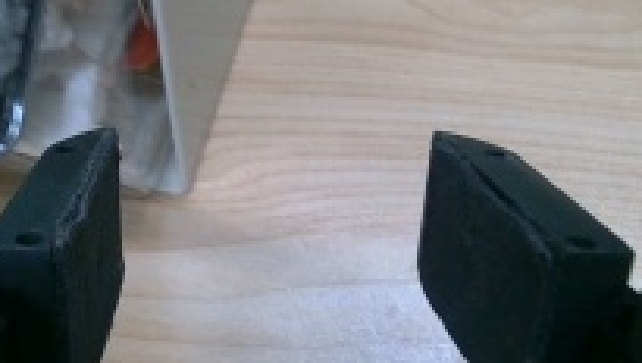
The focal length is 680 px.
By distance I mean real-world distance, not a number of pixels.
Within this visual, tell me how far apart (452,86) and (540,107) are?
0.026 metres

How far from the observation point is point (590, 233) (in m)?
0.078

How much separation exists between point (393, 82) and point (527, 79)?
40 mm

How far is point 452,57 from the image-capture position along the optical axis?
0.735ft

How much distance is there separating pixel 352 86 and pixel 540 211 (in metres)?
0.141

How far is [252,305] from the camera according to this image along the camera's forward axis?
6.98 inches

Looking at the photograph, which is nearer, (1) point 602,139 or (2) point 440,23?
(1) point 602,139

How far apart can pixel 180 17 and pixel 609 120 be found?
126 millimetres

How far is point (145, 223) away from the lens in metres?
0.192

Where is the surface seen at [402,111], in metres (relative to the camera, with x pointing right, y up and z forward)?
(0.024, 0.022, 0.213)

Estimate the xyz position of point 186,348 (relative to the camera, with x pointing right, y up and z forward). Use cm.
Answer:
(-3.4, -4.3, 17.1)

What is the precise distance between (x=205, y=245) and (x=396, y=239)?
2.04 inches

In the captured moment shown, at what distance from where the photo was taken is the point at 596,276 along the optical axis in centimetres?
7.6

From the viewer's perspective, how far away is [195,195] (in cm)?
19.7

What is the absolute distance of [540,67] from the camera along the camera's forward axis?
0.221m

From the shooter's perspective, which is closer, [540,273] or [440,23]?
[540,273]

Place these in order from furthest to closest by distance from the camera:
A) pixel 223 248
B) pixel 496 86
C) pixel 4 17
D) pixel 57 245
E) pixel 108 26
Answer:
1. pixel 496 86
2. pixel 223 248
3. pixel 108 26
4. pixel 4 17
5. pixel 57 245

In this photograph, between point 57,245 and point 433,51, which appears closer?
point 57,245

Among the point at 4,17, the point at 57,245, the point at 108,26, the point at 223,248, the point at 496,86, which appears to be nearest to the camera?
the point at 57,245

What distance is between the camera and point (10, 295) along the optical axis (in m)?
0.069

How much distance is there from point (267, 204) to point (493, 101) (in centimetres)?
7.6

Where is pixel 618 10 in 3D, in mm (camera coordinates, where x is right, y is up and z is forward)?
(94, 55, 234)

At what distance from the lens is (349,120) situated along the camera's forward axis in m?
0.211
